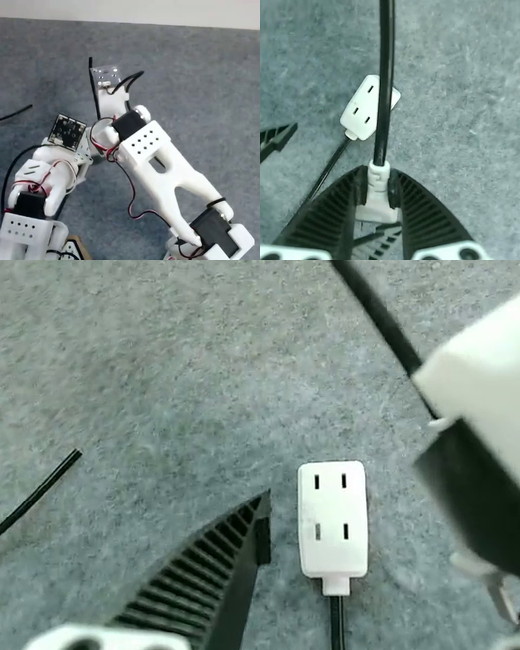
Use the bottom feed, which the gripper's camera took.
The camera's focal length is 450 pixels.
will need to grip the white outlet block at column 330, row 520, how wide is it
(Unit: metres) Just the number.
0.029

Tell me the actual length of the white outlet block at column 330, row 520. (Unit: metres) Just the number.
0.056

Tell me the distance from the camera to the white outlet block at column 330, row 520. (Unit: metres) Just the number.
0.189

